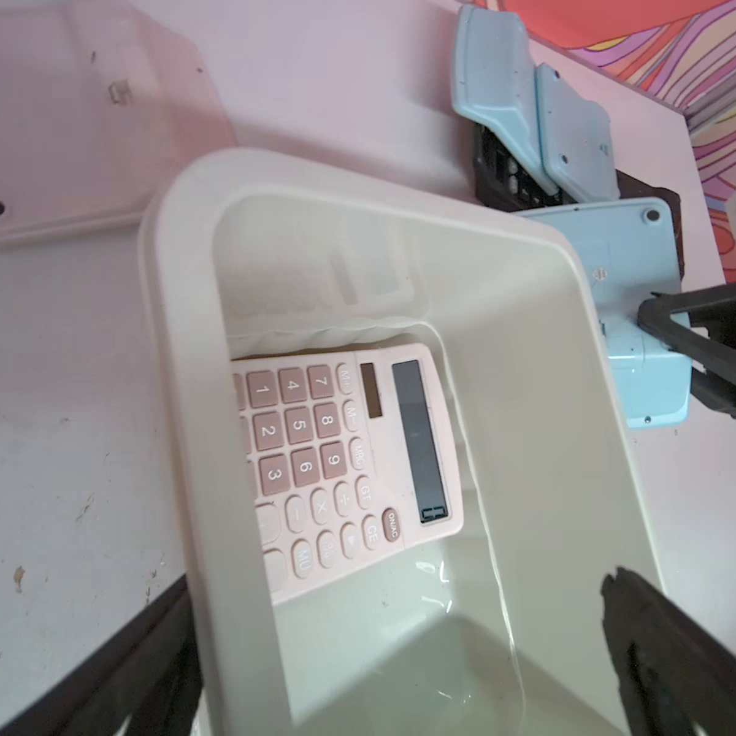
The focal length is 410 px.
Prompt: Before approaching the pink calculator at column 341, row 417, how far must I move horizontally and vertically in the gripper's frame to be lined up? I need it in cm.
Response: left by 3.7 centimetres; down by 4.3 centimetres

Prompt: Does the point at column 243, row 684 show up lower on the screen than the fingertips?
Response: yes

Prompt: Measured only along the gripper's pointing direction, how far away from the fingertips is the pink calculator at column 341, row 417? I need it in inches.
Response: 5.2 inches

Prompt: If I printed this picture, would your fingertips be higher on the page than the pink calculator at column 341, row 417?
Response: no

